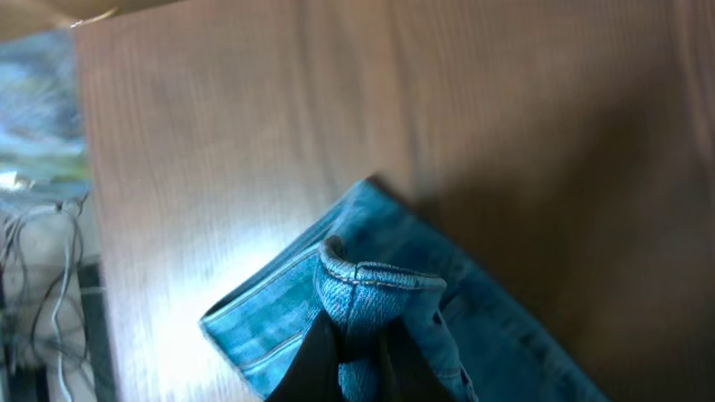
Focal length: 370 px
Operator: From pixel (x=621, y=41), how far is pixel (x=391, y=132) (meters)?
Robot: Close to 0.17 m.
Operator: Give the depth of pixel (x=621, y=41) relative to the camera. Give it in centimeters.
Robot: The depth is 25 cm.
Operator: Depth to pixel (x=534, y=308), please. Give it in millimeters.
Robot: Depth: 252 mm.
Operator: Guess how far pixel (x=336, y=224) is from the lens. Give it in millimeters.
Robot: 265 mm from the camera.
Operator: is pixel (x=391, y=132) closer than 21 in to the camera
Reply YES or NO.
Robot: YES
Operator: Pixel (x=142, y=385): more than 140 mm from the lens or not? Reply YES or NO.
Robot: YES
